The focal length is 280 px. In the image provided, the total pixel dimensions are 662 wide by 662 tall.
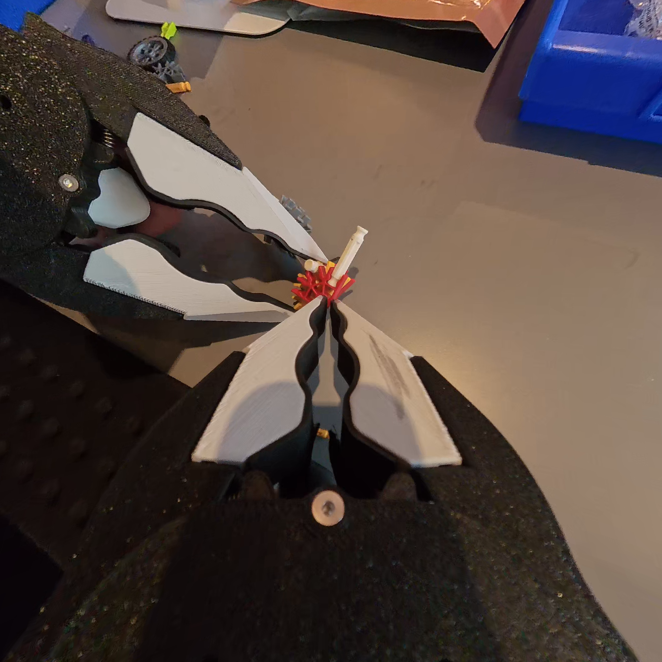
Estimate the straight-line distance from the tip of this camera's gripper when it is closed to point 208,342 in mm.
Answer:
86

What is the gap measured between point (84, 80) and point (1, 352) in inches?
6.72

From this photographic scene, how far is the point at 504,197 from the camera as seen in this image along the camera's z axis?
178 mm

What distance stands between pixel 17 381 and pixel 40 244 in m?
0.114

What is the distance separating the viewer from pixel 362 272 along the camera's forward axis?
17.7 centimetres

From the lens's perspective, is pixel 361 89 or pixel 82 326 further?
pixel 361 89

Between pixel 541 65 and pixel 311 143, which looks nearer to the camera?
pixel 541 65

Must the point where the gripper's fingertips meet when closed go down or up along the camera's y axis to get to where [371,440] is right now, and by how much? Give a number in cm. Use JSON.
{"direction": "down", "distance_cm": 4.2}

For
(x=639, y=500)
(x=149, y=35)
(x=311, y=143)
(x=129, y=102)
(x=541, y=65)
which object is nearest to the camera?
(x=129, y=102)

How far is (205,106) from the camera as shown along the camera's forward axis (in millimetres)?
242

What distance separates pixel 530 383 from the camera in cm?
14.6

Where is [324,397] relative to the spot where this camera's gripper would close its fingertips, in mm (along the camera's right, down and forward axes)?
(-4, 53, 6)

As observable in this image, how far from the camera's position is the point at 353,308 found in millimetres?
171

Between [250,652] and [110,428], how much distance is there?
0.155 m

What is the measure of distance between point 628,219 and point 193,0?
17.05 inches

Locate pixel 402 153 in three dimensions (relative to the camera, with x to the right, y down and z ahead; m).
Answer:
(0.051, -0.128, 0.199)

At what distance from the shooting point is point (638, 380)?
0.456 feet

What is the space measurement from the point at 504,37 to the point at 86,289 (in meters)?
0.334

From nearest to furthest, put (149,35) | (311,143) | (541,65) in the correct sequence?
(541,65) < (311,143) < (149,35)

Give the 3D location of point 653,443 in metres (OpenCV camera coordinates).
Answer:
(0.152, 0.053, 0.131)

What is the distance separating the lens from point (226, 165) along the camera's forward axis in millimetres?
123

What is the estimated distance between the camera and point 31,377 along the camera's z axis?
0.163 meters

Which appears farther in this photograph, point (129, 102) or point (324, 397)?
point (324, 397)

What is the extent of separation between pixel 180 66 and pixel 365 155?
205mm

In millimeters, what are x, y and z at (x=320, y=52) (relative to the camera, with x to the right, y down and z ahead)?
(-9, -242, 241)

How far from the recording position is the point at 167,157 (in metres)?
0.114

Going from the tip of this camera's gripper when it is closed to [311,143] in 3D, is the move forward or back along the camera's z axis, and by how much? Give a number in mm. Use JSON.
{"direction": "forward", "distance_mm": 61}
